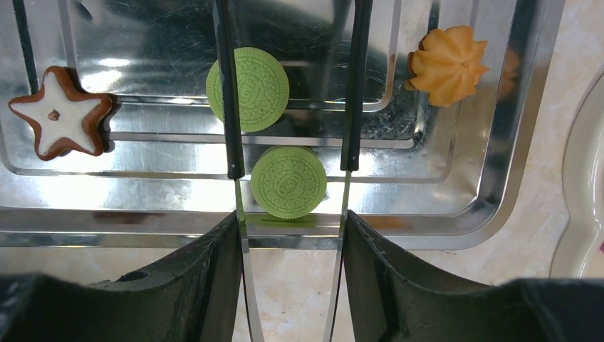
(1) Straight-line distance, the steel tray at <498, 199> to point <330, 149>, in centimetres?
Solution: 11 cm
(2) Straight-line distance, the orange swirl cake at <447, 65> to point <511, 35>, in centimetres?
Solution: 5 cm
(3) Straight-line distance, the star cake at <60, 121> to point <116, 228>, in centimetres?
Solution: 7 cm
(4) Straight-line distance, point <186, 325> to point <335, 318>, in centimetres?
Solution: 17 cm
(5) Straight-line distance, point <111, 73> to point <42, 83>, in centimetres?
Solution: 3 cm
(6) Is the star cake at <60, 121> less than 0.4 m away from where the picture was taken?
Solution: yes
